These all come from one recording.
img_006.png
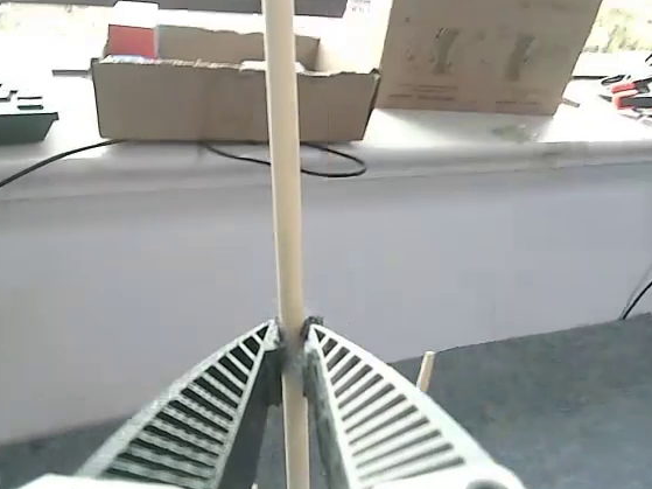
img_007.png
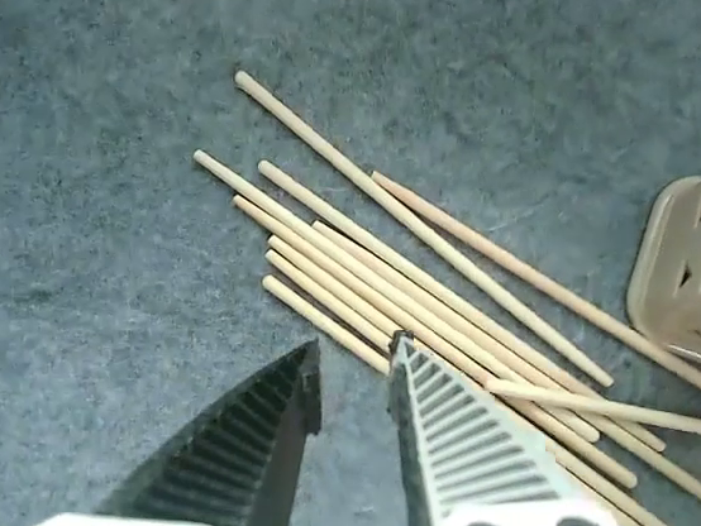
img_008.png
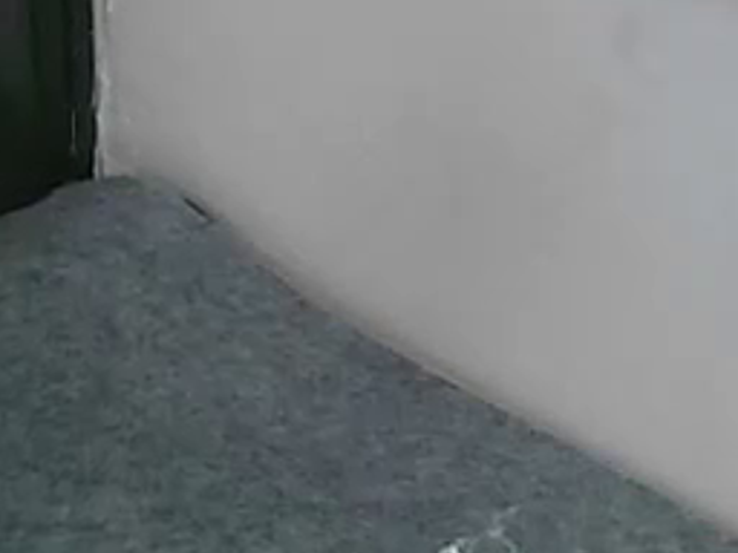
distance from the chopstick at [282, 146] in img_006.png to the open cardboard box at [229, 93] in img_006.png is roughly 23.7 centimetres
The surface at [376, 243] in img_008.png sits 59.2 centimetres from the camera.
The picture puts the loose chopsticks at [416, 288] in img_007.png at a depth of 22.8 centimetres.
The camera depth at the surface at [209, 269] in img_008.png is 61.8 centimetres.
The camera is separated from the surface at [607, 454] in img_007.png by 22.5 centimetres.
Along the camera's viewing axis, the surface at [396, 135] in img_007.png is 24.0 centimetres out.
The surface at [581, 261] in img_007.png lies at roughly 23.4 centimetres from the camera.
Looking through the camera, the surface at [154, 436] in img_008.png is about 53.3 centimetres away.
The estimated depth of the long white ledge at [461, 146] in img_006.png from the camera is 43.4 centimetres.
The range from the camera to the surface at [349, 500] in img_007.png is 22.2 centimetres.
